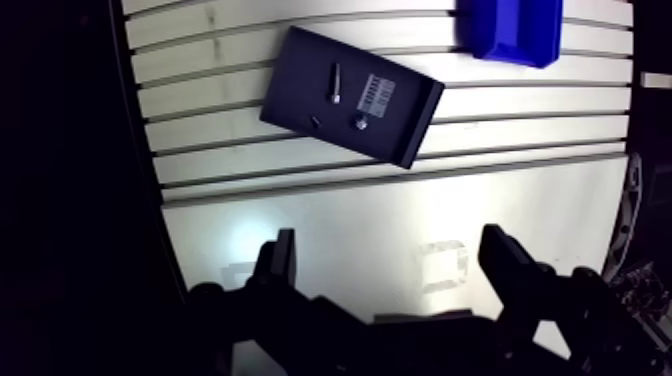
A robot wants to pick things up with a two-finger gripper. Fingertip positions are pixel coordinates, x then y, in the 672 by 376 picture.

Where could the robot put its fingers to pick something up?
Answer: [[322, 81], [347, 85]]

